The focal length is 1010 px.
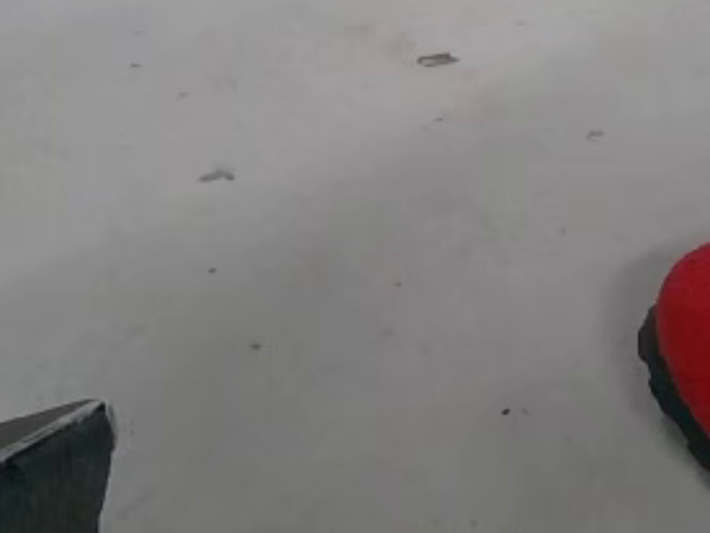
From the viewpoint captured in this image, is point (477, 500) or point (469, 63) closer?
point (477, 500)

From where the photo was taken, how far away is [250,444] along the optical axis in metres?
0.188

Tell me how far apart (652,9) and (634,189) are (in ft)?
0.267

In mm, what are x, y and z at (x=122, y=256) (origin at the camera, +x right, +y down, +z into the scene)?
(-51, -2, 222)

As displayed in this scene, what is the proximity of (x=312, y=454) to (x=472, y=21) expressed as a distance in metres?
0.151

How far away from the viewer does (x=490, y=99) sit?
262 mm

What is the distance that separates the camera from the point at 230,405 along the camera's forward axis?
0.194 meters

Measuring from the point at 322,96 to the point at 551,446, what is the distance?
0.117 m

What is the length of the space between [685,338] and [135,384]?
10.5 centimetres

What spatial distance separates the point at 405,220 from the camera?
231 mm

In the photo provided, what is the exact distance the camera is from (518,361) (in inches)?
7.95

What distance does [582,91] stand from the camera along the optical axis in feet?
0.868

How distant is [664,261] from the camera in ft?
0.725

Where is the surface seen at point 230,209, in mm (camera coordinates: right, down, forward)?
(-29, -13, 233)

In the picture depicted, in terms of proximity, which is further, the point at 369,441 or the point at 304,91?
the point at 304,91

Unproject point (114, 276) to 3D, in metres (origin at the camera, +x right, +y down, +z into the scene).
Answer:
(-0.051, 0.002, 0.218)

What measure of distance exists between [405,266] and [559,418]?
0.050 meters

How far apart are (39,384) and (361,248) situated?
7.3cm

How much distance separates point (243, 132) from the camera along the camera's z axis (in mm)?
252

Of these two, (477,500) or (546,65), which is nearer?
(477,500)

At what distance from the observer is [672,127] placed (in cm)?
25.4
